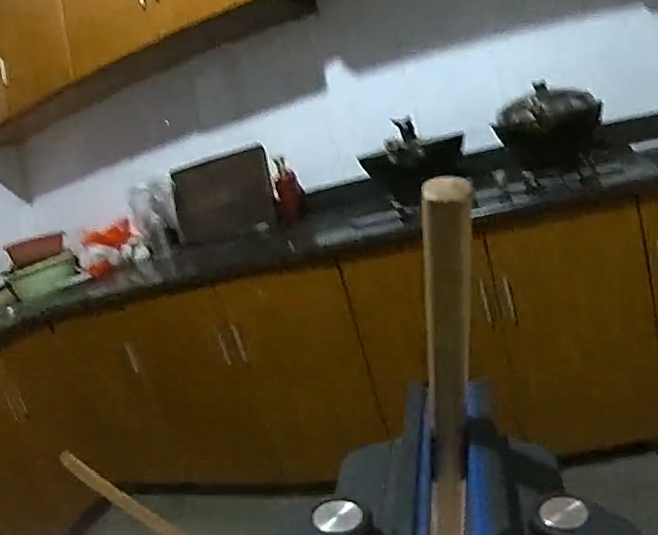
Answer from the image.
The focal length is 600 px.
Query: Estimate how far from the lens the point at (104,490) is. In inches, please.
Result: ~11.8 inches.
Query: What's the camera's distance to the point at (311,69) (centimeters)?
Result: ~202.4 centimeters.
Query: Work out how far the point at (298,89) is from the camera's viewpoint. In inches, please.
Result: ~80.9 inches.
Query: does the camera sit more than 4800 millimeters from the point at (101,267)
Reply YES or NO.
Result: NO.
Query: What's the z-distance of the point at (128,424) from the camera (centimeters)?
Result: ~196.9 centimeters.
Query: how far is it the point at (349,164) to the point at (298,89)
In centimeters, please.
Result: ~32.7 centimeters.
